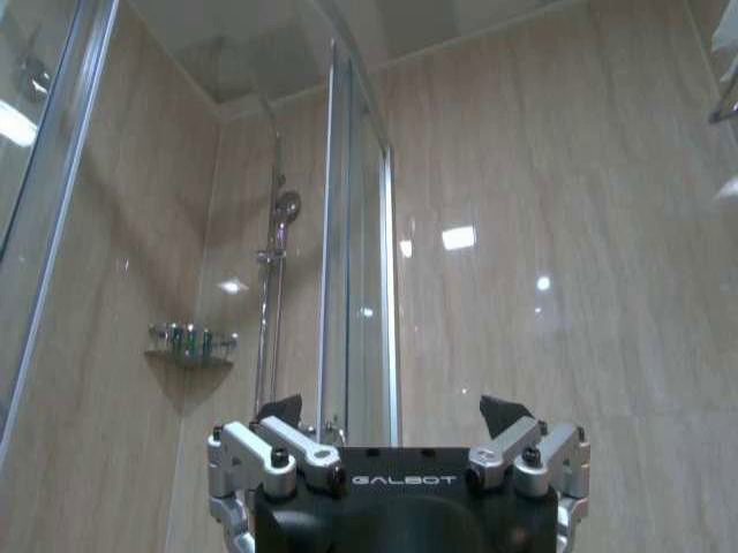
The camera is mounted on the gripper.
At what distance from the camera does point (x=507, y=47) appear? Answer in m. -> 1.47 m
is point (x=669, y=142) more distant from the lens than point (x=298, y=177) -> No
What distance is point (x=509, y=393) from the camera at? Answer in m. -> 1.14 m
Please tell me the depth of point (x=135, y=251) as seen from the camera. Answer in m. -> 1.33 m
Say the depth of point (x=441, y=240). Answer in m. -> 1.34 m
